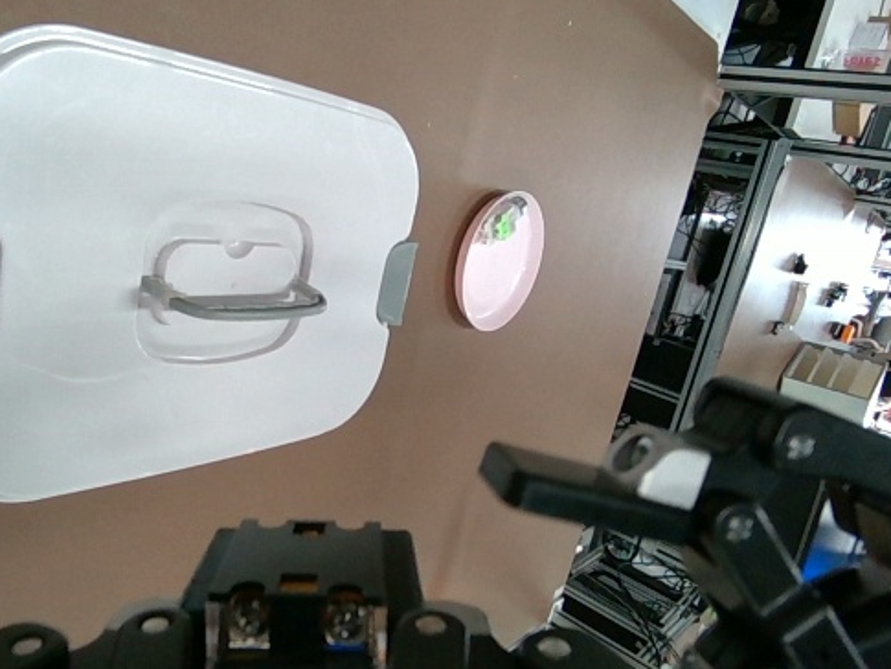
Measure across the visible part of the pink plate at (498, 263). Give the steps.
Actual size ≈ 17.9 cm
Edges: (476, 328), (521, 192)
Size in pixels = √((521 − 476)² + (328 − 192)²) = 143 px
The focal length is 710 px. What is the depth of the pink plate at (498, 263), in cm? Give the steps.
Distance from the camera = focal length × actual size / size in pixels = 710 × 17.9 / 143 = 88.9 cm
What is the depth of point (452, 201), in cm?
81.8
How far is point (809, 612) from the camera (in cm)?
19.3
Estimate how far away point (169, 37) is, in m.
0.51
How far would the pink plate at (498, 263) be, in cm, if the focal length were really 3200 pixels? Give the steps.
Distance from the camera = focal length × actual size / size in pixels = 3200 × 17.9 / 143 = 400.6 cm
